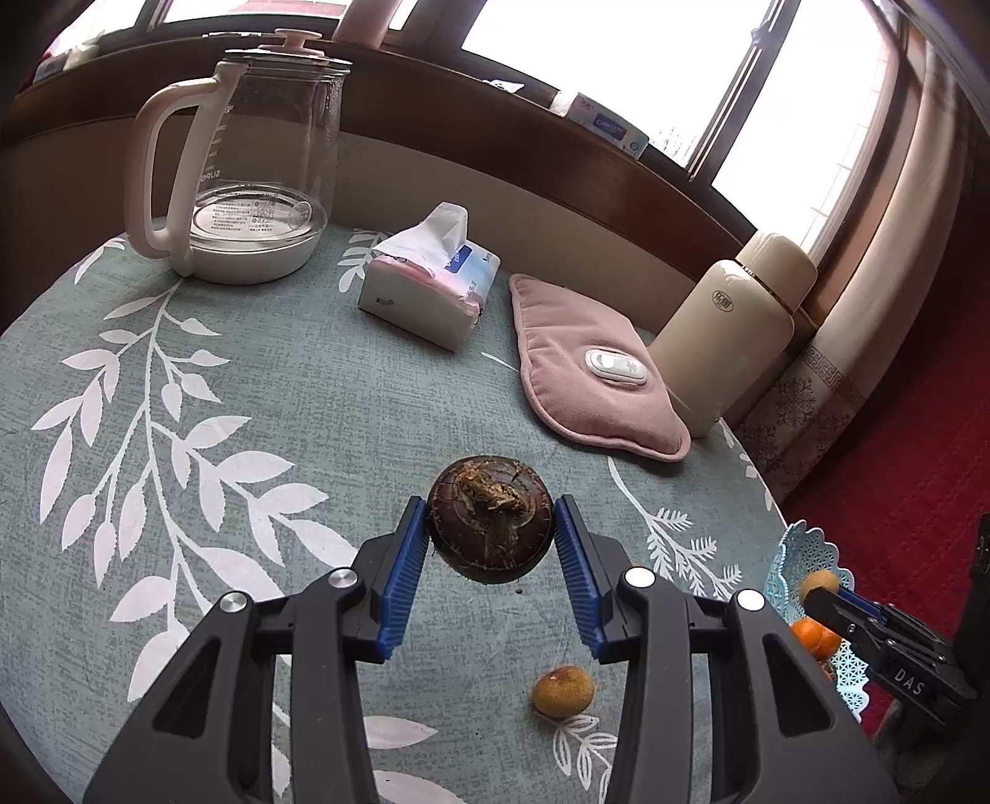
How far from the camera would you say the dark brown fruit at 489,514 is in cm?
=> approx. 10.7 cm
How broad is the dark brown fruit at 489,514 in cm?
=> approx. 3.8 cm
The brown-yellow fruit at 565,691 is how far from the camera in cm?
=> approx. 12.9 cm
